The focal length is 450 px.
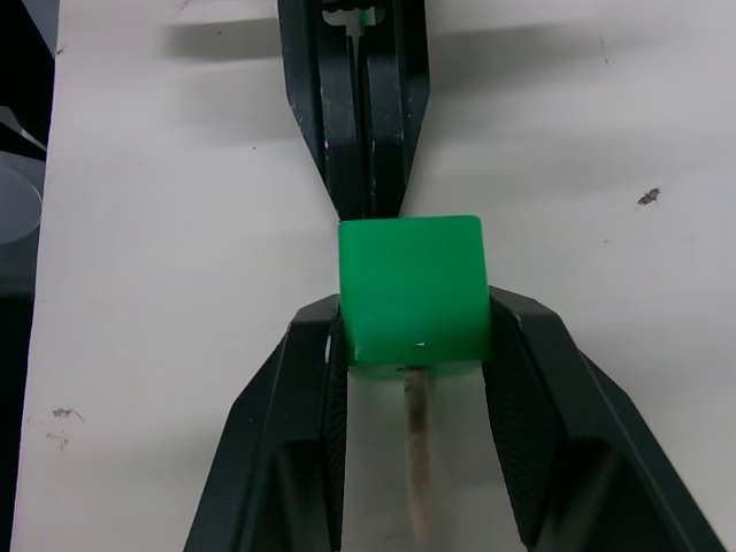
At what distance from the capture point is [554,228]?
11.3 centimetres

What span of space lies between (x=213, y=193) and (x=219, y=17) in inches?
2.47

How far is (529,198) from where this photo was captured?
0.378 feet

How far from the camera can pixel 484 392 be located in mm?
94

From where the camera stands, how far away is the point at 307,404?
0.207 feet

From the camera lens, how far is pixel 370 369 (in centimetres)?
8.5

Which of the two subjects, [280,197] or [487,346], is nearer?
[487,346]

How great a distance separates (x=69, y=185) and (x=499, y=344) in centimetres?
11.9

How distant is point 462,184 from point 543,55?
0.171 feet

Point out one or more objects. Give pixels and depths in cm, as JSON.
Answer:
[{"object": "block", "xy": [413, 294], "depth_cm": 8.1}]

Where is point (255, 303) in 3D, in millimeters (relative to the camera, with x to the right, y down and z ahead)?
(-27, 8, 109)

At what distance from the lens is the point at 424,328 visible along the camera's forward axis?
3.11 inches

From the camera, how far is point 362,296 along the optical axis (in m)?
0.083

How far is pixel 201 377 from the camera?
0.104 metres

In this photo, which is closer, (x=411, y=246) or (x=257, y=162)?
(x=411, y=246)

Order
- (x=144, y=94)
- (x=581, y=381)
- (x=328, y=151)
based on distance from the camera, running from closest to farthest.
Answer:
(x=581, y=381) < (x=328, y=151) < (x=144, y=94)

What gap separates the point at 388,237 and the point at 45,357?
8.9cm

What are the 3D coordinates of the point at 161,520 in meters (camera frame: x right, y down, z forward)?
(-0.043, 0.052, 0.094)
